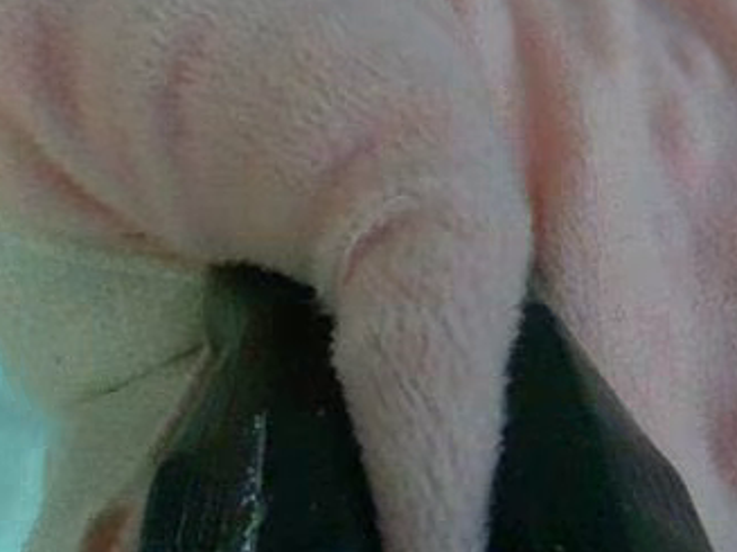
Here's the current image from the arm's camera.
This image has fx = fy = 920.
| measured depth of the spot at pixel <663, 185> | 11.2cm |
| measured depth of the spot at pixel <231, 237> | 7.6cm |
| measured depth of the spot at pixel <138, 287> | 9.9cm |
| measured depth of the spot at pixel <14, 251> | 10.7cm |
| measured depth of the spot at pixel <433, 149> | 6.5cm |
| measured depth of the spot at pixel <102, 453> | 10.4cm |
